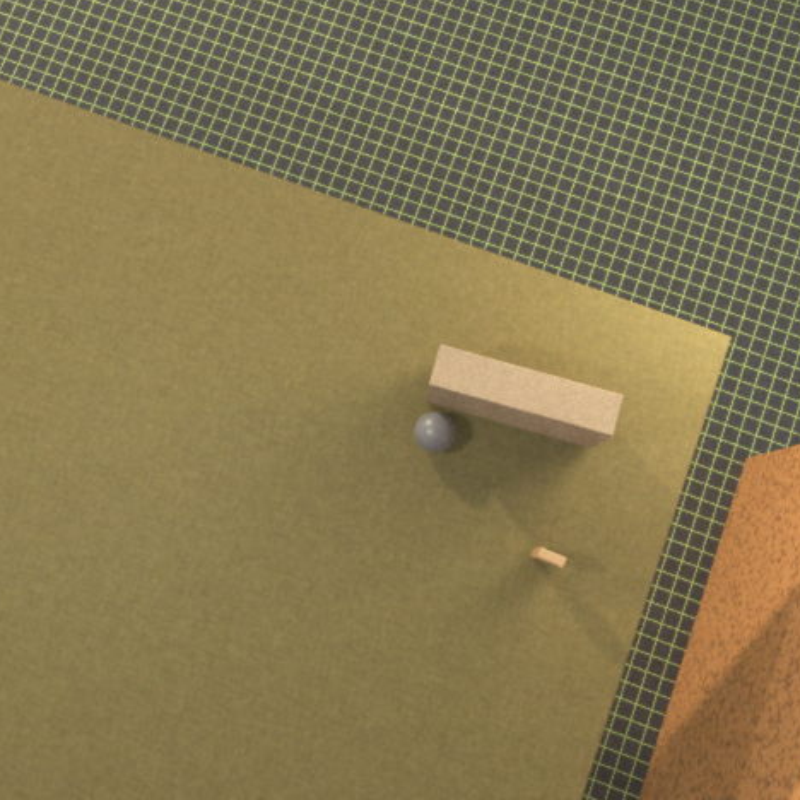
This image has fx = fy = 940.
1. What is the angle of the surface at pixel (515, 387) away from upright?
About 90 degrees
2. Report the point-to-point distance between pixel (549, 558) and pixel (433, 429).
About 17.3 centimeters
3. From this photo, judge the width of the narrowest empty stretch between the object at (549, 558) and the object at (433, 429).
About 13.7 centimeters
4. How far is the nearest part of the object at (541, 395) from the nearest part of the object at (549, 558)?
About 11.8 centimeters
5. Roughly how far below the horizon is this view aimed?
About 81 degrees
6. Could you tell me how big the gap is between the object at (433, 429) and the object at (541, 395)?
About 1.1 centimeters
